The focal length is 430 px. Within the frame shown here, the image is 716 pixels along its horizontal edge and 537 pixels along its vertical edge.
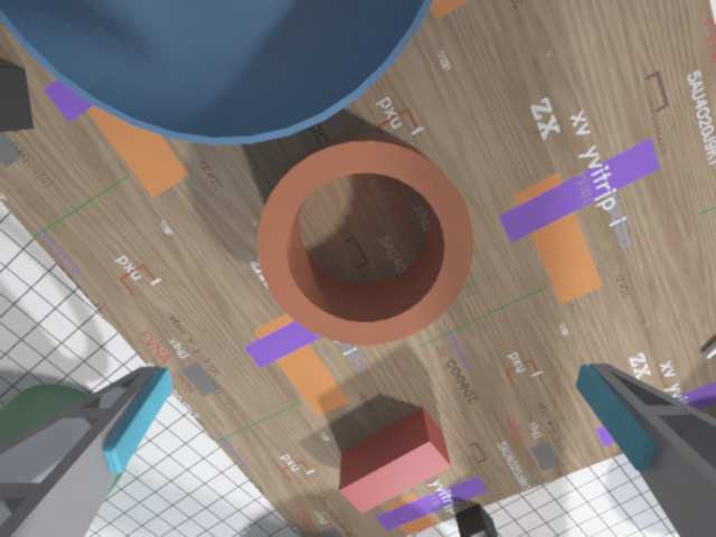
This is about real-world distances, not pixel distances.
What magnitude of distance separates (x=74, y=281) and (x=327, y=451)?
0.20 metres

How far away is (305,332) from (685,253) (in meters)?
0.24

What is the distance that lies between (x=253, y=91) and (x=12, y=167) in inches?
5.86

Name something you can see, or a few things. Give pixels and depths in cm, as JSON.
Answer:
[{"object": "block", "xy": [393, 461], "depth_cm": 27.7}, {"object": "cube", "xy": [476, 523], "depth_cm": 32.3}]

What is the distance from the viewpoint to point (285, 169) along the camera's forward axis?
9.41 inches

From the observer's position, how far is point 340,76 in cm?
19.1

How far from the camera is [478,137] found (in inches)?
9.15

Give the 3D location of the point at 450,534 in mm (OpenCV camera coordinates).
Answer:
(75, 215, 349)

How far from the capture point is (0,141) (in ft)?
0.77

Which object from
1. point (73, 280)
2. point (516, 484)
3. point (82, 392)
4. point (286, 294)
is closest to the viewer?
point (286, 294)

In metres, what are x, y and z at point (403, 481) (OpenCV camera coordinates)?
(0.030, 0.140, 0.284)

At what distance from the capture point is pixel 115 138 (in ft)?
0.76

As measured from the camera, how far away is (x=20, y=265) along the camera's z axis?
261mm

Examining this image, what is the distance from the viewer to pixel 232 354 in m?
0.28

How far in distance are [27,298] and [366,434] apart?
23.9 cm

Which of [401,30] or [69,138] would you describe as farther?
[69,138]

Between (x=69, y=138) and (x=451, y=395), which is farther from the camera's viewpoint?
(x=451, y=395)

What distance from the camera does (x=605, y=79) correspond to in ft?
0.73
